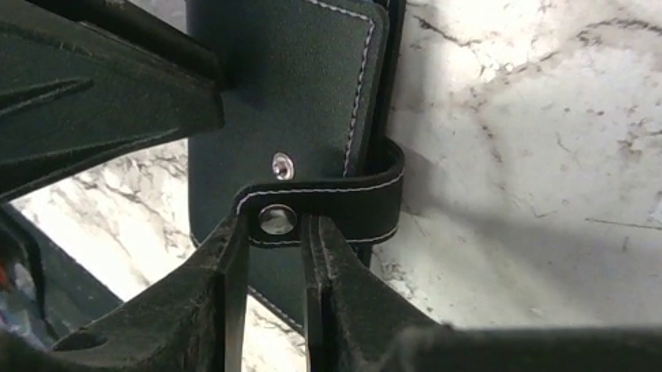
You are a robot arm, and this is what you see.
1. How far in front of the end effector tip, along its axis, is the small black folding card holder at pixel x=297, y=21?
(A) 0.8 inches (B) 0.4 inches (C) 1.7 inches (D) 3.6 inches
(C) 1.7 inches
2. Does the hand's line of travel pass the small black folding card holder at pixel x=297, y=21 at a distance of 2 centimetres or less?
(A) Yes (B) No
(B) No
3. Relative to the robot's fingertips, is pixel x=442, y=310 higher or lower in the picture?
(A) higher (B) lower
(B) lower
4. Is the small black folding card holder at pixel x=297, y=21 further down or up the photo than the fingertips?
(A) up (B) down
(A) up
